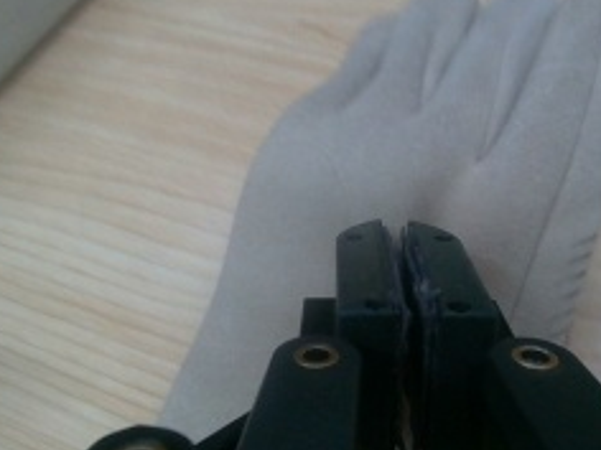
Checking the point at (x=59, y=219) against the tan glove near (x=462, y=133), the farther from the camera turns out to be the point at (x=59, y=219).
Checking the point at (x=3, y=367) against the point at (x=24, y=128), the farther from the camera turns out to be the point at (x=24, y=128).
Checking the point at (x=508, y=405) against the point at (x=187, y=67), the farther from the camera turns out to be the point at (x=187, y=67).
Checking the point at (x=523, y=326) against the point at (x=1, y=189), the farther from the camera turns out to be the point at (x=1, y=189).
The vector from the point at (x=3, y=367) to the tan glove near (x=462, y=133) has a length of 155 millimetres.
